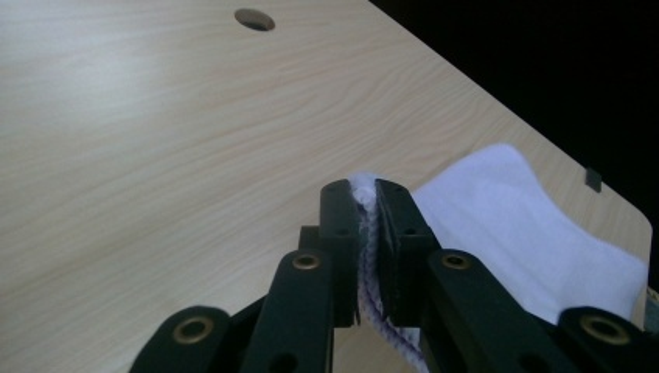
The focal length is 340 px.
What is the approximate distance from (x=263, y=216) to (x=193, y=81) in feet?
0.51

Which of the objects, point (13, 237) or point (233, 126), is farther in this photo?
point (233, 126)

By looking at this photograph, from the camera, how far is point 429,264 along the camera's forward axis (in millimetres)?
69

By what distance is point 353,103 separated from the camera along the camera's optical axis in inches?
14.66

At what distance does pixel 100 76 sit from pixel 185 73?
0.07 meters

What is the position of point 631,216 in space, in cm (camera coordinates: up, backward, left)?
(-3.8, -42.7, -38.5)

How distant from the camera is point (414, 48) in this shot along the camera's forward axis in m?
0.51

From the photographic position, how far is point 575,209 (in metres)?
0.40

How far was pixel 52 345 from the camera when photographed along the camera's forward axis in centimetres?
16.4

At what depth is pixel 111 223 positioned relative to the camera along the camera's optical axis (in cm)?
20.8

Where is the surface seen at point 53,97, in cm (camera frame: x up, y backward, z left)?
(6.7, -24.9, 20.6)

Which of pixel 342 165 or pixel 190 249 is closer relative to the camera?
pixel 190 249

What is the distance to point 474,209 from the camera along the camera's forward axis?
0.985ft

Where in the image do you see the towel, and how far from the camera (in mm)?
(369,230), 95 mm

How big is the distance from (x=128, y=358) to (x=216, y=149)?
0.15 m

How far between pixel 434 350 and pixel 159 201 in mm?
211

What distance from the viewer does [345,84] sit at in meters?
0.39

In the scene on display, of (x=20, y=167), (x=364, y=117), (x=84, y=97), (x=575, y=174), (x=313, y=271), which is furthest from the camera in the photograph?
(x=575, y=174)
